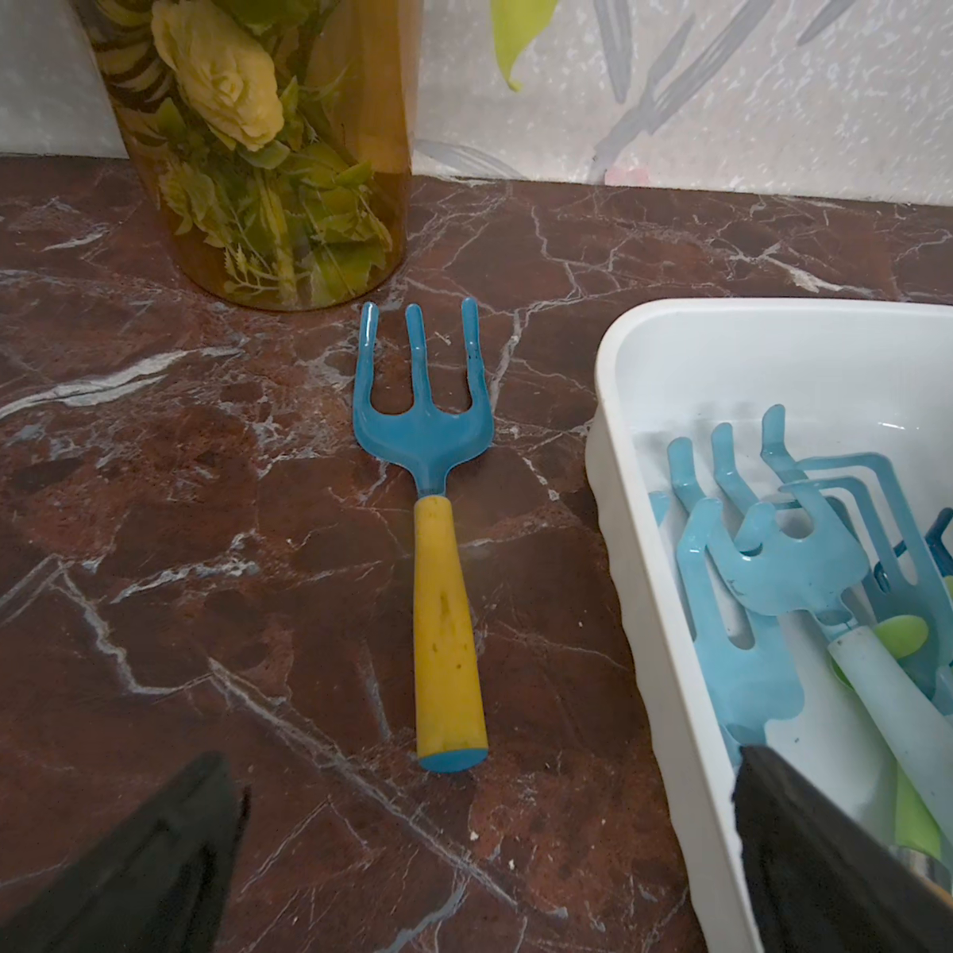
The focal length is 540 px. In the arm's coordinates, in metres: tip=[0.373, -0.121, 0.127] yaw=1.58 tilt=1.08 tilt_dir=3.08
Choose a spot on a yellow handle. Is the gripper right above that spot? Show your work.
Yellow handle: at (441, 578)
Where the gripper would land: (437, 822)
Error right in the picture ≈ -0.004 m
Error up in the picture ≈ 0.078 m
Picture right, in the arm's axes = (cos(yaw), sin(yaw)) = (cos(1.58), sin(1.58)) = (-0.009, 1.000)
Picture up, in the arm's axes = (-sin(yaw), cos(yaw)) = (-1.000, -0.009)
Move = error right · picture right + error up · picture up = -0.004 · (-0.009, 1.000) + 0.078 · (-1.000, -0.009) = (-0.078, -0.005) m
New position = tip + move = (0.373, -0.121) + (-0.078, -0.005) = (0.295, -0.126) m
Length of the move = √((-0.078)² + (-0.005)²) = 0.078 m
Lined up (within 0.02 m)? 0.078 ≥ 0.02, so no
